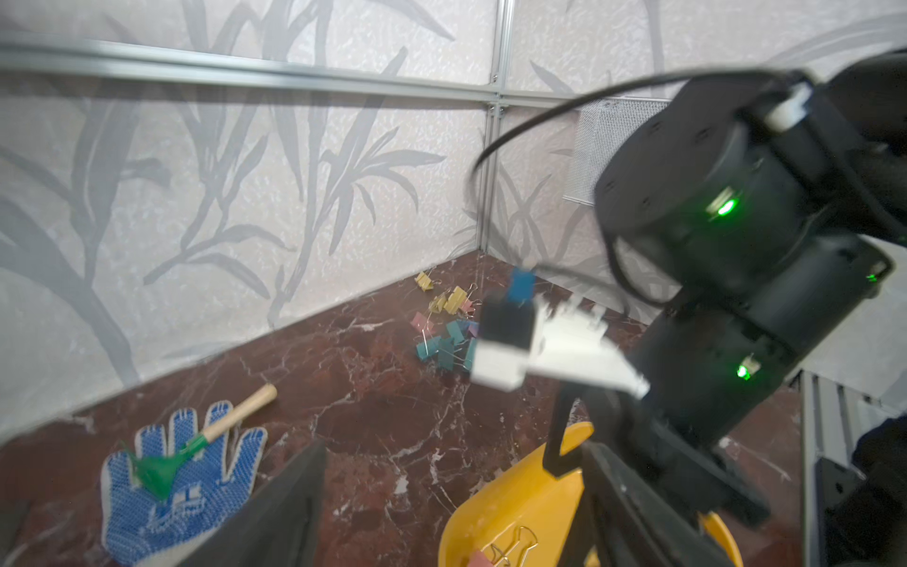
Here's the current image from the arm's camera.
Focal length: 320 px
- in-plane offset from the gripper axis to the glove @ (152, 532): 287 mm left / 252 mm down.
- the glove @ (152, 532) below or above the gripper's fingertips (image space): Below.
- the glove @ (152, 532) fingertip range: 397 mm.
